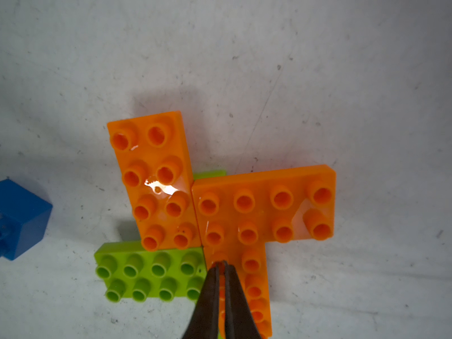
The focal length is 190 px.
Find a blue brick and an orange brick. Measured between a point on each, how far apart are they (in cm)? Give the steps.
Blue brick: pixel (5, 214), depth ≈ 10.2 cm
Orange brick: pixel (148, 141), depth ≈ 8.2 cm
Gap in the image plane ≈ 9.2 cm
Depth gap = 10.2 - 8.2 = 2.0 cm
Straight-line distance = √(gap in the image plane² + depth gap²) = √(9.2² + 2.0²) = 9.4 cm
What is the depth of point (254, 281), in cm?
9.8
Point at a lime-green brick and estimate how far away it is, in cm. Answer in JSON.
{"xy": [140, 274], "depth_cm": 10.7}
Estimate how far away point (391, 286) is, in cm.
11.8
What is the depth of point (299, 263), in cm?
11.9
